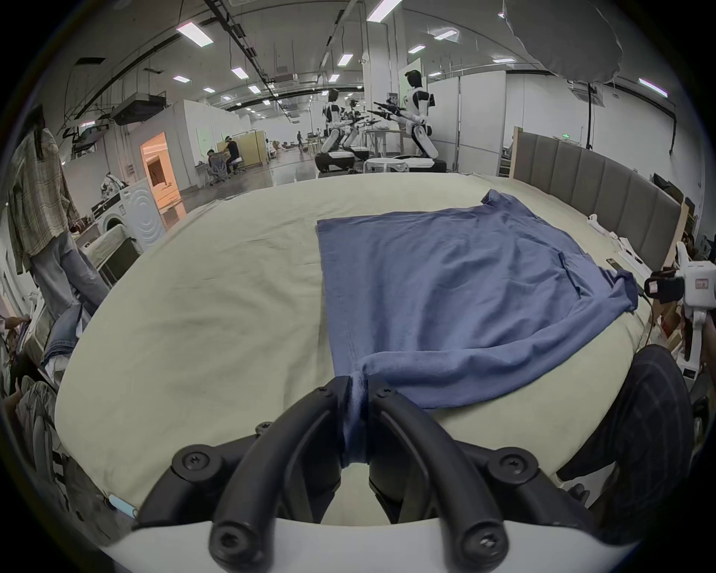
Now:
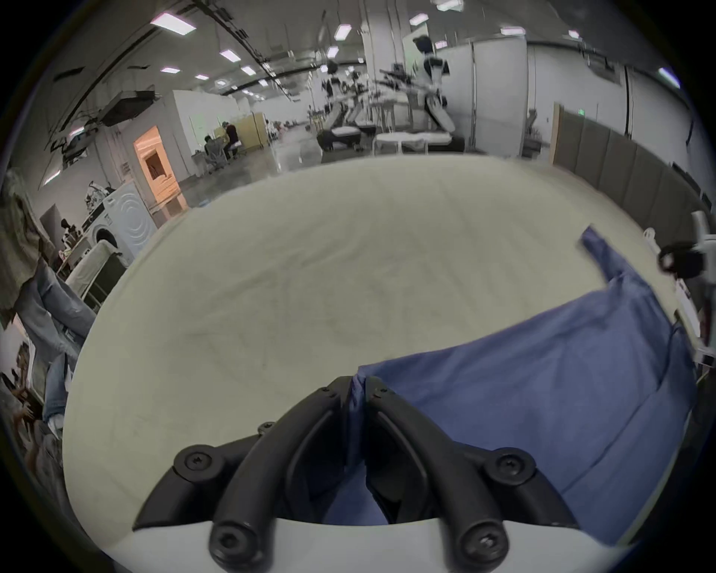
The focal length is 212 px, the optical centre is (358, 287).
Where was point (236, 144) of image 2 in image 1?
[237, 159]
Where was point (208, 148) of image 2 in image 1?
[211, 160]
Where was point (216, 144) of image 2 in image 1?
[219, 157]
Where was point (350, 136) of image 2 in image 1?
[345, 160]
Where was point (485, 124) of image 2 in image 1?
[466, 150]
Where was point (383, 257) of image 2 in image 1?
[365, 214]
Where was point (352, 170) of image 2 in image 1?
[348, 180]
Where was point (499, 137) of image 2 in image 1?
[479, 162]
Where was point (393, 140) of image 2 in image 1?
[380, 162]
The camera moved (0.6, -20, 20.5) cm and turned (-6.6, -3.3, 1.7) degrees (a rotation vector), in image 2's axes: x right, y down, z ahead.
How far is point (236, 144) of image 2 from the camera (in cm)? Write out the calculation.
Same point in image 1: (237, 159)
Lens distortion: too large to triangulate
Depth ≈ 506.2 cm
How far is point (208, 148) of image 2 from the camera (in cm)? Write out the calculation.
Same point in image 1: (211, 160)
Lens distortion: too large to triangulate
Depth ≈ 394.8 cm
